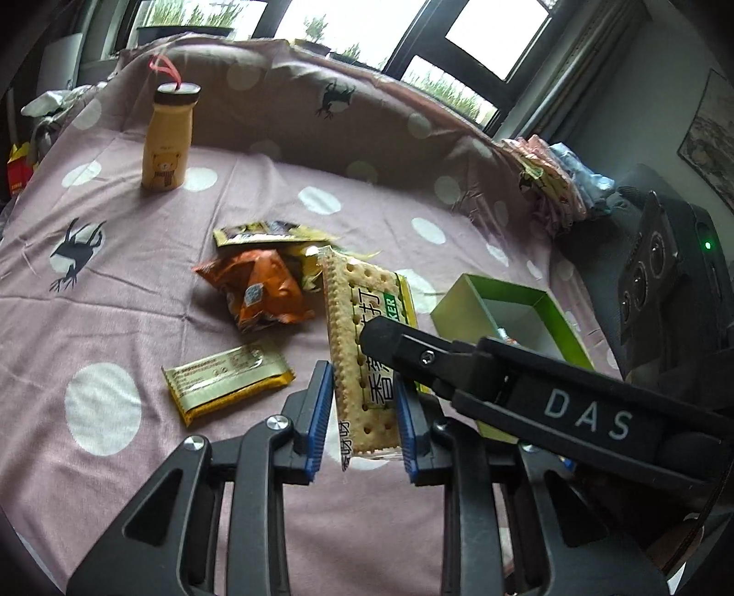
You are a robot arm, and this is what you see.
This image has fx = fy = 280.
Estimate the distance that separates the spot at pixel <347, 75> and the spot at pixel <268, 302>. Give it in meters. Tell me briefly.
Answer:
Approximately 0.561 m.
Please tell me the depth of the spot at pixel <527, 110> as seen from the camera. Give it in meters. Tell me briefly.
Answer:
1.034 m, roughly.
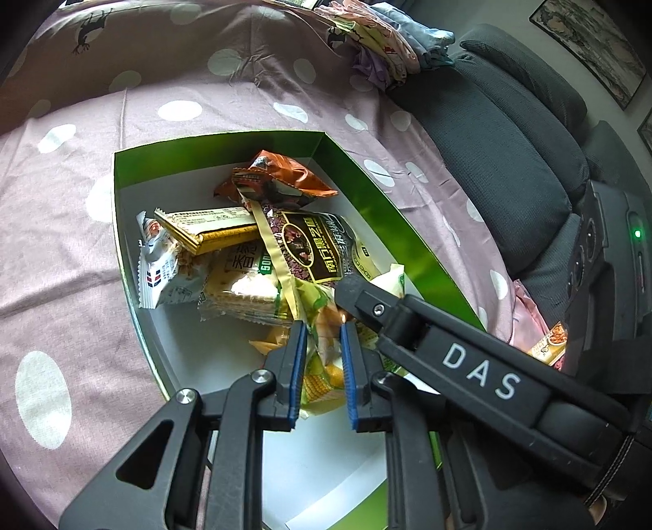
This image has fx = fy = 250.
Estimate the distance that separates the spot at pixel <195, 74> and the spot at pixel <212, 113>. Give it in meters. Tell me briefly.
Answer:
Approximately 0.156 m.
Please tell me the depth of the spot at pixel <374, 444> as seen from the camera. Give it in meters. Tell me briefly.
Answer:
0.156 m, roughly.
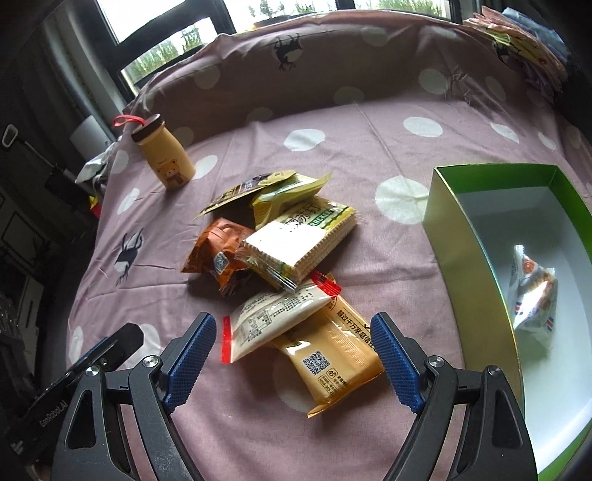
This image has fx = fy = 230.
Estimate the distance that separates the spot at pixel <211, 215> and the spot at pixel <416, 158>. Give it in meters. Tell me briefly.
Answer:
Approximately 0.284 m.
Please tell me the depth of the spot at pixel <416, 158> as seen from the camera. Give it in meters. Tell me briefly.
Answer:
0.252 m, roughly.
